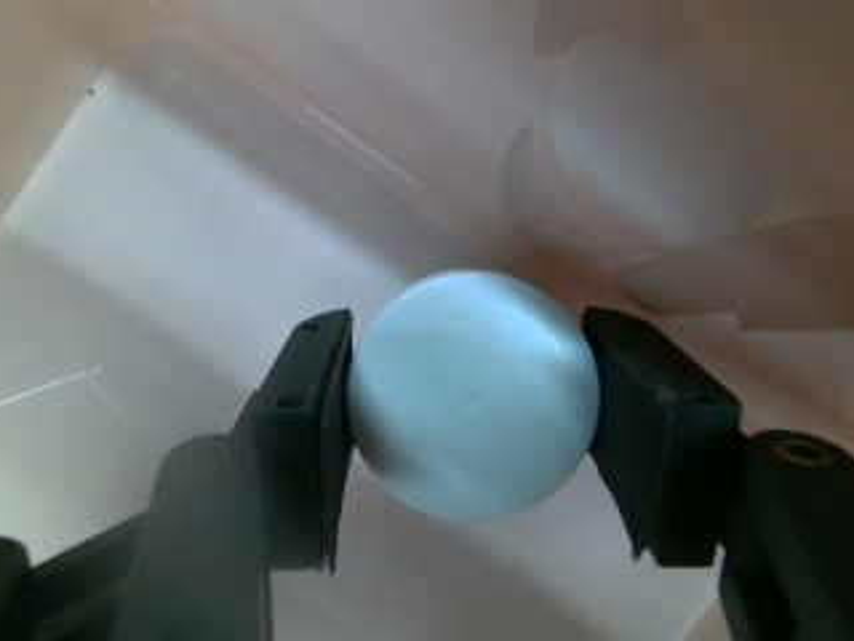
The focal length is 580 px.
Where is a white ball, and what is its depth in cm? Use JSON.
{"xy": [473, 369], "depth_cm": 8.4}
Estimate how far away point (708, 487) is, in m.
0.07
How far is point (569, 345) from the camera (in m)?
0.09
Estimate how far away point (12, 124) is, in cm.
13.5
